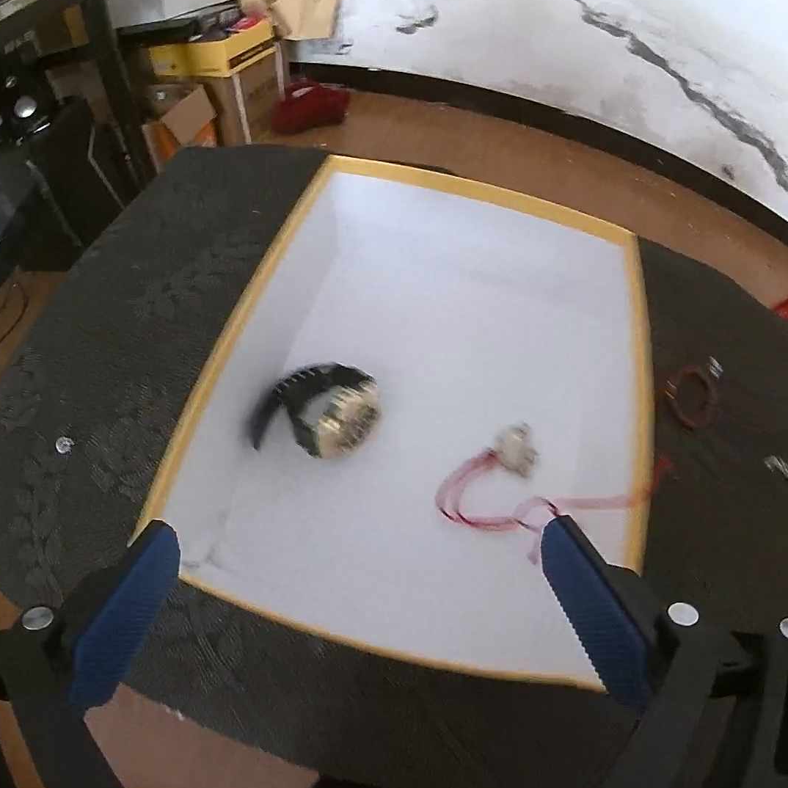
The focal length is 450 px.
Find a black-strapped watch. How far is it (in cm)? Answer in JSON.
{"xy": [331, 426], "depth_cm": 28.2}
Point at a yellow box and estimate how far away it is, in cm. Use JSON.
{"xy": [197, 59], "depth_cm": 90.7}
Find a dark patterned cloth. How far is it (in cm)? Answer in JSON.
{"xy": [61, 453], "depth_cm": 31.6}
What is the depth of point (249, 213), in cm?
43.8
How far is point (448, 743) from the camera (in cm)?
22.5
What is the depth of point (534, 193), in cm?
113.9
